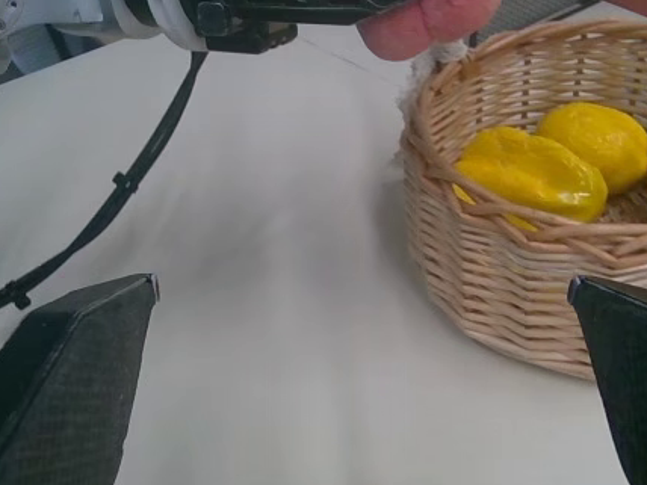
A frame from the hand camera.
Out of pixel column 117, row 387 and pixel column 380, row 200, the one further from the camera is pixel column 380, row 200.
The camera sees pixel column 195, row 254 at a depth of four hundred nineteen millimetres.
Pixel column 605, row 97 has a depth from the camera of three hundred ninety-three millimetres.
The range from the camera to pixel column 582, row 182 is three hundred forty-three millimetres.
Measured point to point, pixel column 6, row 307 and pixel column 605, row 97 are four hundred seventeen millimetres apart.
